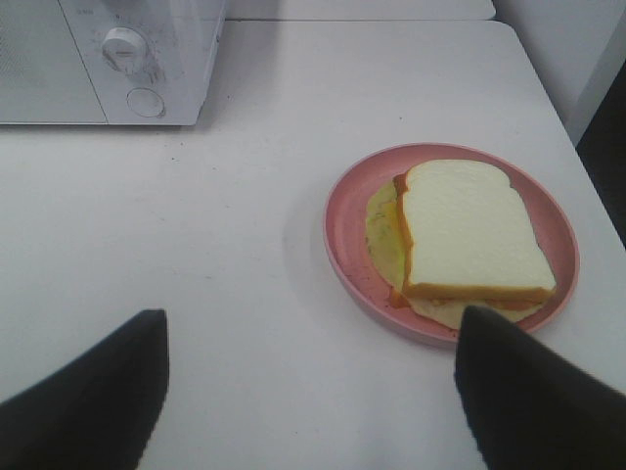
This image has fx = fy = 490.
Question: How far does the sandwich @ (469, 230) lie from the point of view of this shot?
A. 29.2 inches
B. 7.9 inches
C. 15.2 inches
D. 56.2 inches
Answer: C. 15.2 inches

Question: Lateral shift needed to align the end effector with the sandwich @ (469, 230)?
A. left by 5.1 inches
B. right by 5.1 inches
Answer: B. right by 5.1 inches

